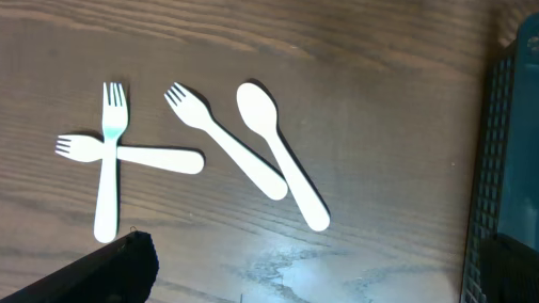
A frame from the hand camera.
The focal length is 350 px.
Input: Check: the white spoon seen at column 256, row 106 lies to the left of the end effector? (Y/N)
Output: Y
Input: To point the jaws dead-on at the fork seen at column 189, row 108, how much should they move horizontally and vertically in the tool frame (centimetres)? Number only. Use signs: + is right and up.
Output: [-12.3, -6.3]
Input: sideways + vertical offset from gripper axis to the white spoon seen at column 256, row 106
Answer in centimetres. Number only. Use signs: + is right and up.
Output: [-5.5, -6.0]
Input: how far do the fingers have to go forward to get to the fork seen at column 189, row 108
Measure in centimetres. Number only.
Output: 25.1
